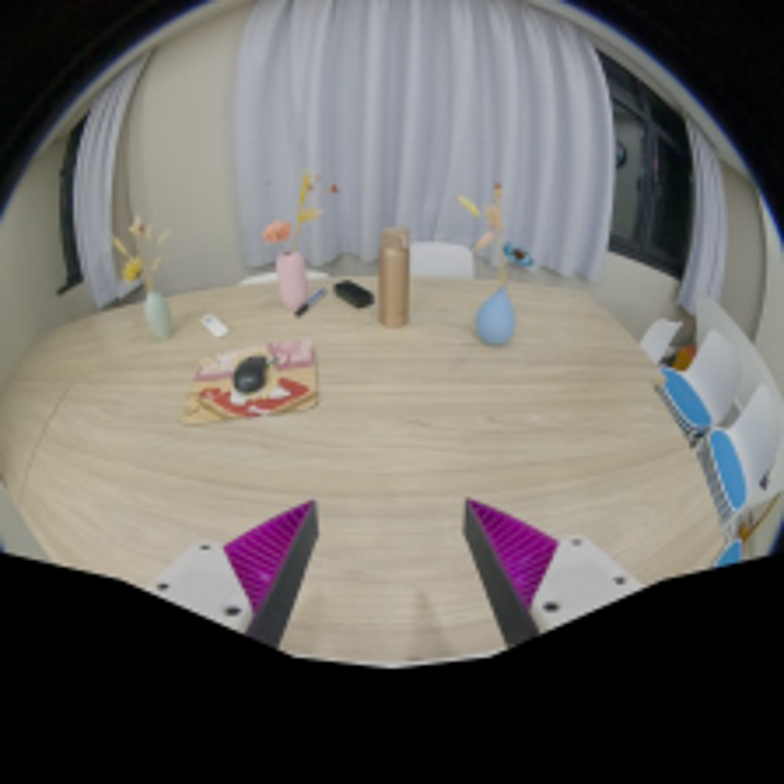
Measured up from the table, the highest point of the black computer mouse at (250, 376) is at 4 centimetres.
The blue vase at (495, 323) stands 12 centimetres high.
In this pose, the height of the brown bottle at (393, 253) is 21 centimetres.
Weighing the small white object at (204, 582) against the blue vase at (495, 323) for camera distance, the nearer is the small white object.
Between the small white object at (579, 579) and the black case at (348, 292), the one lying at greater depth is the black case.
